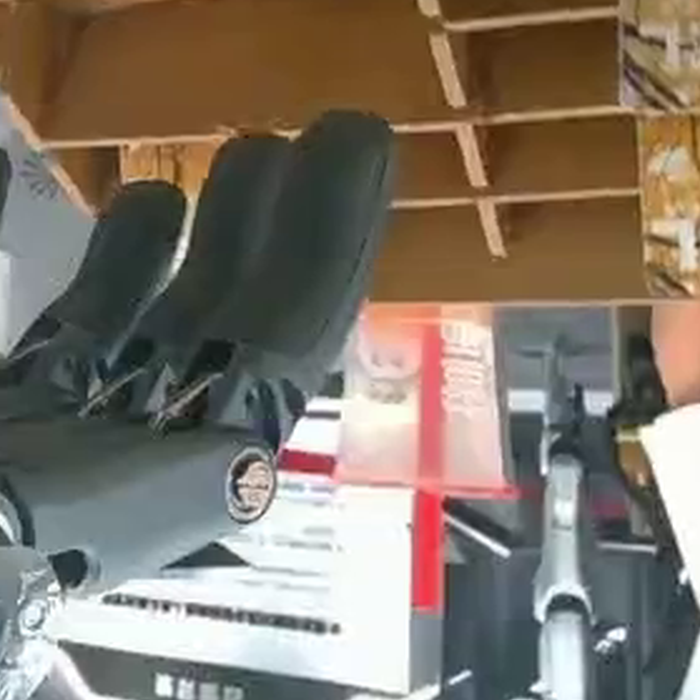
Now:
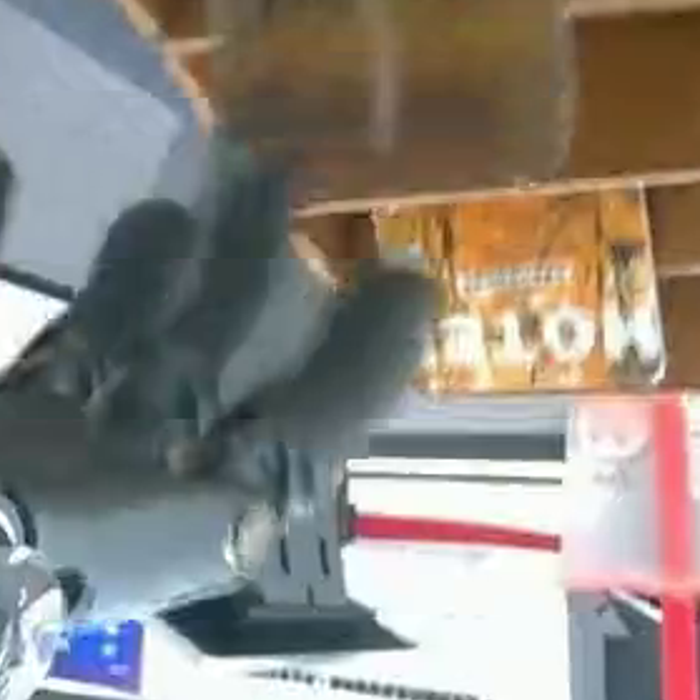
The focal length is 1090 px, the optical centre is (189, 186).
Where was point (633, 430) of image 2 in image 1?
[406, 353]
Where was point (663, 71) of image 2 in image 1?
[336, 50]
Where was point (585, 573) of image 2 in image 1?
[354, 474]
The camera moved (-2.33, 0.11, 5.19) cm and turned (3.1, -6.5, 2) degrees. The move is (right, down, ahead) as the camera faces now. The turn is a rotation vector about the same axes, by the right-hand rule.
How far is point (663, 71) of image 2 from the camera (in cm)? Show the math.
In image 1: (336, 50)
Lens distortion: small
With the camera's turn undone = (336, 50) rotated by (-3.1, 6.5, -2) degrees = (459, 100)
Shift in x = 459 - 663 = -204 px
Pixels from centre = 459 - 189 = 270 px
Depth = (focal length · move right - pixels from centre · move ahead) / shift = (1090 · (-2.33) - 270 · 5.19) / (-204) = (-2539.7 - 1401.3) / (-204) = -3941 / (-204) = 19.3 cm
